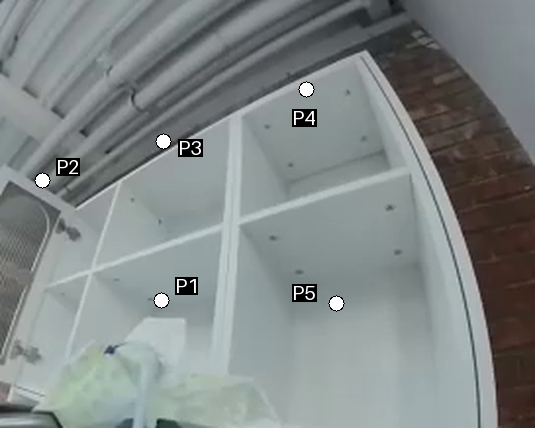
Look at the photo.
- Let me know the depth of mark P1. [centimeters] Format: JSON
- {"value_cm": 75.3}
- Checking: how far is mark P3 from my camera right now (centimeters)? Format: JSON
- {"value_cm": 155.3}
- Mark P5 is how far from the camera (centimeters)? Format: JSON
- {"value_cm": 59.4}
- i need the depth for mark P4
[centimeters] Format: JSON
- {"value_cm": 64.1}
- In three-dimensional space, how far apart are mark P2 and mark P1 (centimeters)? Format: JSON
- {"value_cm": 167.4}
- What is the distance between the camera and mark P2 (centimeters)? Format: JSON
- {"value_cm": 169.8}
